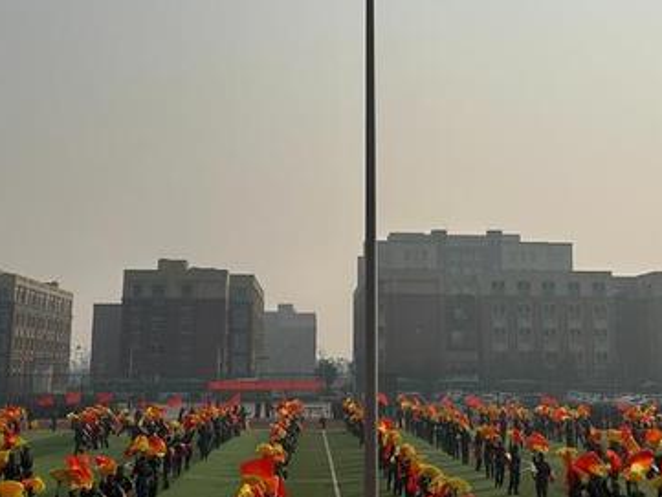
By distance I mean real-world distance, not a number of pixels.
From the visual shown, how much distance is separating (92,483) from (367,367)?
11.0 metres

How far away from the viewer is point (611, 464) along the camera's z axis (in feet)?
84.3

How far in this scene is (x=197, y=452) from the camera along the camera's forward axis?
51.5m

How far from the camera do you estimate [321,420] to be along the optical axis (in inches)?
3098

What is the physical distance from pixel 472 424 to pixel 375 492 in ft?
142

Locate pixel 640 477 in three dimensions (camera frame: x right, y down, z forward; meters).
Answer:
(6.59, 4.82, 23.74)

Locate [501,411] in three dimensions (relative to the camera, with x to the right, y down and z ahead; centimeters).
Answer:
(889, 839, 5793)

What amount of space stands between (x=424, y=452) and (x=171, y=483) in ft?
65.3

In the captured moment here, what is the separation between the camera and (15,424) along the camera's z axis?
51.9 meters

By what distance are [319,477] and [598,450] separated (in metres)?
14.5

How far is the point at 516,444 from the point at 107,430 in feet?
80.4

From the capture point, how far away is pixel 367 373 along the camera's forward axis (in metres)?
16.0

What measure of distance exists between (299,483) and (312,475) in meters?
2.77

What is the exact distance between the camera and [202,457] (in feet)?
168

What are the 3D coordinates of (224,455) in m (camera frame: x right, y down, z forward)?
(-5.12, 9.94, 54.70)

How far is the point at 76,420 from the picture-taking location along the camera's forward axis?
49.5 m

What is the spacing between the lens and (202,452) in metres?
51.0

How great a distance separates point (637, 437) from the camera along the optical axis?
143 feet
